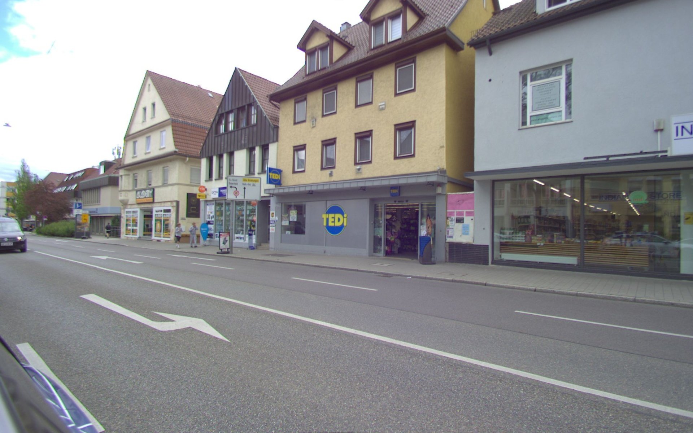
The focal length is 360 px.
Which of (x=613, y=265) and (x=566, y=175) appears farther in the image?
(x=566, y=175)

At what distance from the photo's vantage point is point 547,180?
1386 cm

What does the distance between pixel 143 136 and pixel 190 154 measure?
26.4 feet

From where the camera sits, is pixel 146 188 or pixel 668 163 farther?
pixel 146 188

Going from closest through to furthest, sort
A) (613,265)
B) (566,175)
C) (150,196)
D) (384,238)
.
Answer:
(613,265) < (566,175) < (384,238) < (150,196)

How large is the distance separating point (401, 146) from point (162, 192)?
2370cm

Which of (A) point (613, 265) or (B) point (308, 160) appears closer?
(A) point (613, 265)

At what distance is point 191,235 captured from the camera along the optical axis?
80.3 ft

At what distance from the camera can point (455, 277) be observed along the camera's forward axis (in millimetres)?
10529

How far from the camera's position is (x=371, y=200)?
53.9 feet

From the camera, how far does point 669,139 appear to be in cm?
977

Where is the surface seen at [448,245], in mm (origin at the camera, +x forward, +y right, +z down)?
(13801, 4110, 1129)

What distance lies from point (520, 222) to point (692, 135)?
21.6ft

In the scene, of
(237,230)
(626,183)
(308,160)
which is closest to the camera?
(626,183)

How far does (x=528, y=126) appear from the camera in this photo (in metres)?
12.2

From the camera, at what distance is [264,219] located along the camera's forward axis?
22.5m

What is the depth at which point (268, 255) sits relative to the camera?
734 inches

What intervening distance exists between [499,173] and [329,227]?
8.78m

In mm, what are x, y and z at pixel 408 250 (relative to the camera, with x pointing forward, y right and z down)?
(19757, 3664, 1870)

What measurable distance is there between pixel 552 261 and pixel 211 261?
13.4 m

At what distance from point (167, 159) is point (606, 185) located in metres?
29.2

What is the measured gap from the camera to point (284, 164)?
2055 cm

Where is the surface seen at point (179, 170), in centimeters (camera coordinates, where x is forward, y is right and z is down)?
(2938, -1316, -354)
